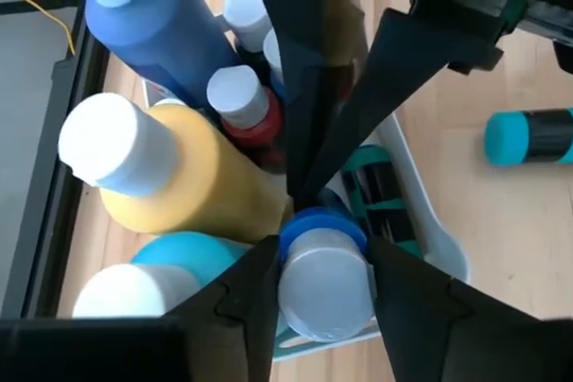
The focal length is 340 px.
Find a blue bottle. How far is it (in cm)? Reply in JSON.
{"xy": [322, 278], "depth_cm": 8.9}
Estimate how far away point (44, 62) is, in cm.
154.2
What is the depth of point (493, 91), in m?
0.240
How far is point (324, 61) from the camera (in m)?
0.103
